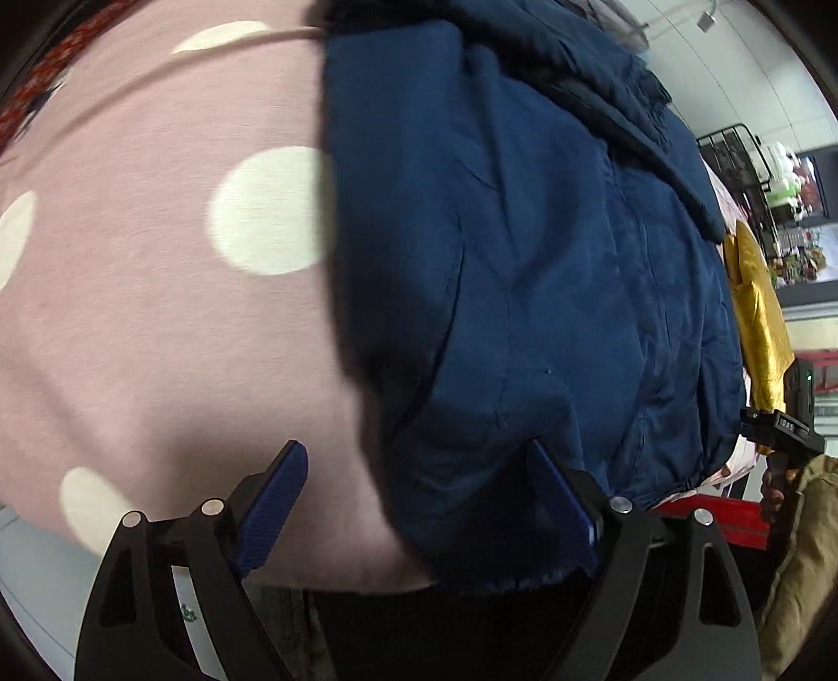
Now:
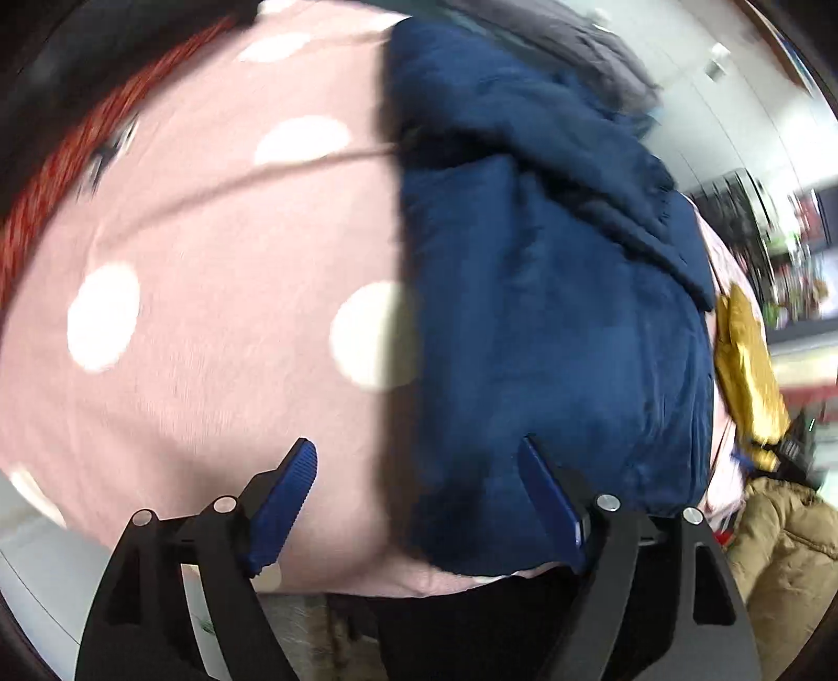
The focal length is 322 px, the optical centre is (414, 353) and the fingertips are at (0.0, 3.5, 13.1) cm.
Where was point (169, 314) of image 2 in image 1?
[61, 221]
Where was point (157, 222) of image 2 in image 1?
[66, 138]
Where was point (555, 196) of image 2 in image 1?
[517, 74]
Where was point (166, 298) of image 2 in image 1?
[62, 209]
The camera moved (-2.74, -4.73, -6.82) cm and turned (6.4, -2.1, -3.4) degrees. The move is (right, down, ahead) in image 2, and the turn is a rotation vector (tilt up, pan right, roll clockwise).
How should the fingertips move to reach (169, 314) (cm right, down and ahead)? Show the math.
Same point in image 1: (61, 221)
Lens distortion: too large to triangulate
Estimated depth ≈ 16.0 cm
Right of the camera ≈ -15.5 cm
Down from the camera ≈ -2.5 cm
Offset = (right, down, depth) - fingertips = (-15.5, -2.5, 16.0) - (0.0, 3.5, 13.1) = (-15.5, -6.0, 2.9) cm
Is that point where the fingertips would close? no
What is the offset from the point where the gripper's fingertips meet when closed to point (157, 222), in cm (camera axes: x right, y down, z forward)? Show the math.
Same point in image 1: (66, 138)
Lens distortion: too large to triangulate
Estimated depth ≈ 16.2 cm
Right of the camera ≈ -18.6 cm
Down from the camera ≈ -9.5 cm
Offset = (right, down, depth) - fingertips = (-18.6, -9.5, 16.2) - (0.0, 3.5, 13.1) = (-18.6, -13.0, 3.1) cm
Is that point where the fingertips would close? no
